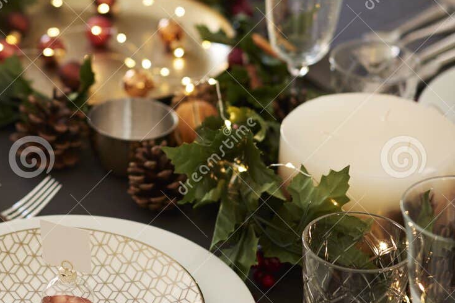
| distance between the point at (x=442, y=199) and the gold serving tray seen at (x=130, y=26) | 2.1 ft |
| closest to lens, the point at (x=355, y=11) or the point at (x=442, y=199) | The point at (x=442, y=199) |
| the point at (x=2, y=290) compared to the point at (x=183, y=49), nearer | The point at (x=2, y=290) |
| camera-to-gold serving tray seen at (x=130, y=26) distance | 5.9 ft |
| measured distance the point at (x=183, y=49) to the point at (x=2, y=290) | 1.6 ft |
